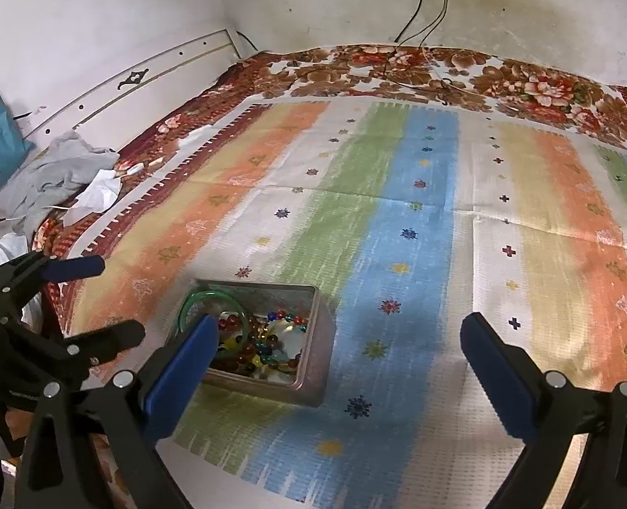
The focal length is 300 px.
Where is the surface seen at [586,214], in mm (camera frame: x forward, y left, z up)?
(340, -449, 57)

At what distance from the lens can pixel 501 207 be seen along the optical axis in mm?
387

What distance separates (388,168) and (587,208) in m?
0.376

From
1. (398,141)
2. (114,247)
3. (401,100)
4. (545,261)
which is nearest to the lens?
(545,261)

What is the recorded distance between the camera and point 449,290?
311mm

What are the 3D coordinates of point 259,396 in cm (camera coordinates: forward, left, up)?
(25.6, 5.2, -13.2)

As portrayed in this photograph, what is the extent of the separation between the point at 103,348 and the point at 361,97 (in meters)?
0.831

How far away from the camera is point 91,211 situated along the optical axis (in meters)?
0.533

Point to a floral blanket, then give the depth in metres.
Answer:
(527,84), 0.649 metres

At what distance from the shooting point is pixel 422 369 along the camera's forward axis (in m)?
0.248

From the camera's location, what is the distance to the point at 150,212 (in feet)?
1.688

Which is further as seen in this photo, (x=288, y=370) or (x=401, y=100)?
(x=401, y=100)

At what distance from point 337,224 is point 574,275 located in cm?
34.3

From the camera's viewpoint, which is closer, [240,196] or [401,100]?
[240,196]

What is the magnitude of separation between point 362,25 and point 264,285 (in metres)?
1.169

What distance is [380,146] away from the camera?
1.805ft

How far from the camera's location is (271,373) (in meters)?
0.276

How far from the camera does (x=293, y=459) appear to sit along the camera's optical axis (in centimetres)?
18.4
